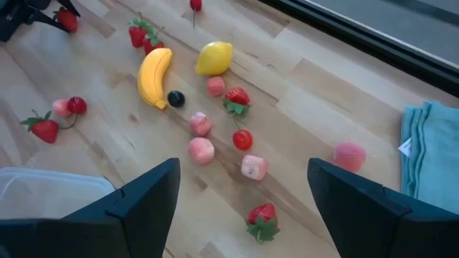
1. Hey, quick one: is the pink berry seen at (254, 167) or the lemon farther from the gripper's fingertips?
lemon
2. Is the strawberry seen at (262, 218) or the teal cloth seen at (429, 122) located farther from the gripper's fingertips?
teal cloth
